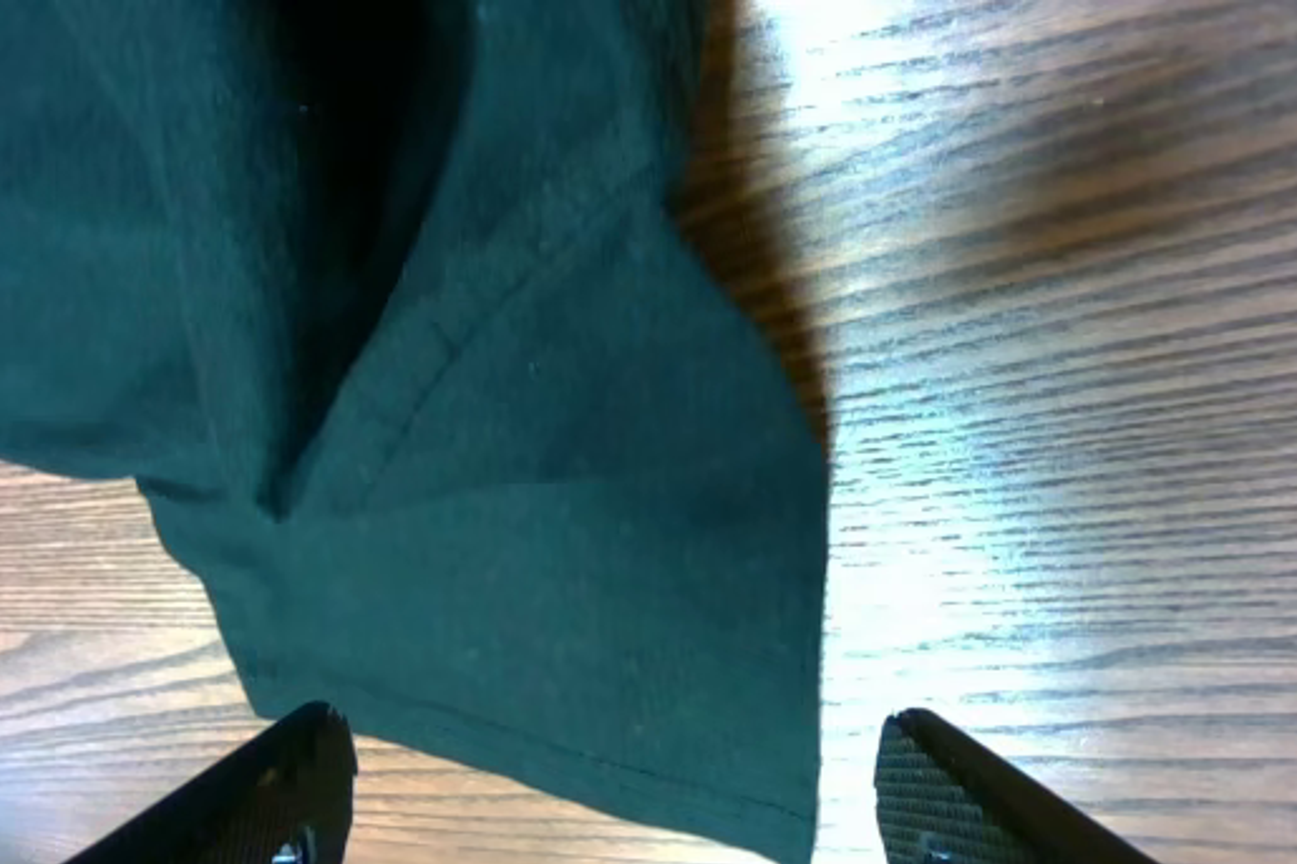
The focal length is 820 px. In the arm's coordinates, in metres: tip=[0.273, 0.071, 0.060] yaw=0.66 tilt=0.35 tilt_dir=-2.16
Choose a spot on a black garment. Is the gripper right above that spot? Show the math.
Black garment: at (358, 275)
Going straight down, the gripper lands at: (730, 470)
Error right in the picture ~ -0.071 m
Error up in the picture ~ 0.029 m
Picture right, in the arm's axes = (cos(yaw), sin(yaw)) = (cos(0.66), sin(0.66)) = (0.790, 0.613)
Picture up, in the arm's axes = (-sin(yaw), cos(yaw)) = (-0.613, 0.790)
Move = error right * picture right + error up * picture up = -0.071 * (0.790, 0.613) + 0.029 * (-0.613, 0.790) = (-0.074, -0.021) m
Goal = tip + move = (0.273, 0.071) + (-0.074, -0.021) = (0.199, 0.050) m
Distance to move = sqrt((-0.074)**2 + (-0.021)**2) = 0.077 m
Lined up (within 0.02 m)? 0.077 >= 0.02, so no
